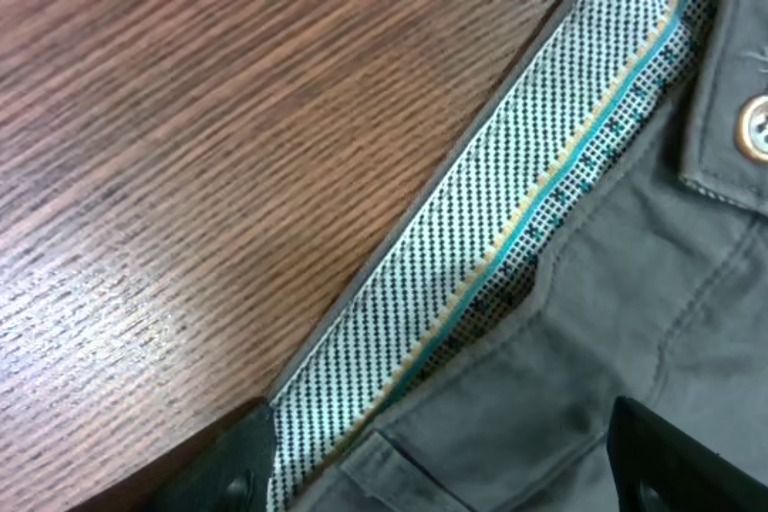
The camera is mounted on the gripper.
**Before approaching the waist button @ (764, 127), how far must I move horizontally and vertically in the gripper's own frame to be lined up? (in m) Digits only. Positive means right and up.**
[+0.08, +0.05]

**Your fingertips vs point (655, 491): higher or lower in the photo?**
higher

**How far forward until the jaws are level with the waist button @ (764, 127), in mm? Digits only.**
39

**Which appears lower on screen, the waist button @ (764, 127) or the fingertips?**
the fingertips

